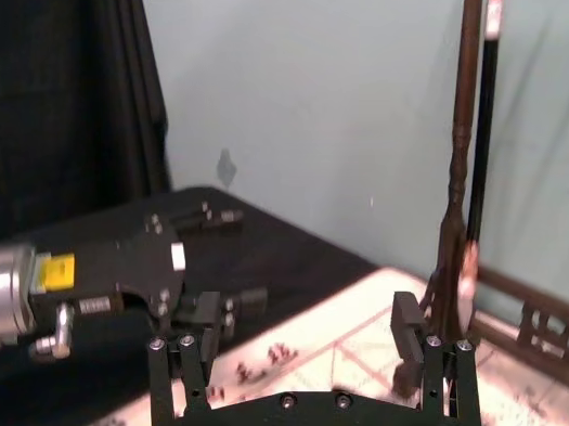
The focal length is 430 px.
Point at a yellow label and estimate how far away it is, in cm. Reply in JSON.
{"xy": [56, 275], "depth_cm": 27.2}
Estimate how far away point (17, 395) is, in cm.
35.4
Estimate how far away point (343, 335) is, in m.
0.407
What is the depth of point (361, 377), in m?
0.356
